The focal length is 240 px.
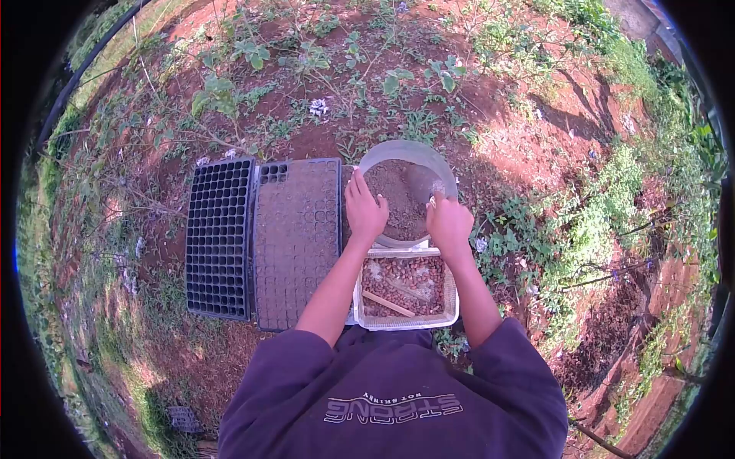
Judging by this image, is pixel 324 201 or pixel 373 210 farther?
pixel 324 201

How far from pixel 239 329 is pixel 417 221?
58.74 inches

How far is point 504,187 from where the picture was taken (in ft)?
5.064

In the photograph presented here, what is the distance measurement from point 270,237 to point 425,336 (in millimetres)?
517

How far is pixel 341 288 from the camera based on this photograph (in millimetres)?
383

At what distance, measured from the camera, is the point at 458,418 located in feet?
0.578

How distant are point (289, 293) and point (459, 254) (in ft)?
1.589

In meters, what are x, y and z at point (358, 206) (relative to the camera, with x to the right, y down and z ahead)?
(-0.038, -0.051, 0.489)

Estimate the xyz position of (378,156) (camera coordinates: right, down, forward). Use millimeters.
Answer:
(5, -186, 565)

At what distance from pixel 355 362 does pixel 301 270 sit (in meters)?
0.387

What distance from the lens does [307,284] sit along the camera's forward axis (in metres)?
0.637

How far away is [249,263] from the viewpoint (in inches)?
26.51

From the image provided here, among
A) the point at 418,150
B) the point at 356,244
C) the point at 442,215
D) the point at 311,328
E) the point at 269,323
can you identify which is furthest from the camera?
the point at 269,323

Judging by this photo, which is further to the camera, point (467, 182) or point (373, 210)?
point (467, 182)

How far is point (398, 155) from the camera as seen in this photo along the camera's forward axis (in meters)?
0.582

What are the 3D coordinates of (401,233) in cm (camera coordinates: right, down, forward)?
(6.3, 0.7, 59.0)

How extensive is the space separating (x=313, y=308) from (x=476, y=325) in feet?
0.928

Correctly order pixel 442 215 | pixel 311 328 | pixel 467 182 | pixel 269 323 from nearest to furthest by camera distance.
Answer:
pixel 311 328 < pixel 442 215 < pixel 269 323 < pixel 467 182

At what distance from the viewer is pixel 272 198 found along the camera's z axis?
0.669m

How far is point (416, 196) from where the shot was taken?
60.7 cm

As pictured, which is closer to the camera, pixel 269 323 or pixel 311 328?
pixel 311 328

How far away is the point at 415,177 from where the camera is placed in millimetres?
595

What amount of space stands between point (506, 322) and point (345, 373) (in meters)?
0.284
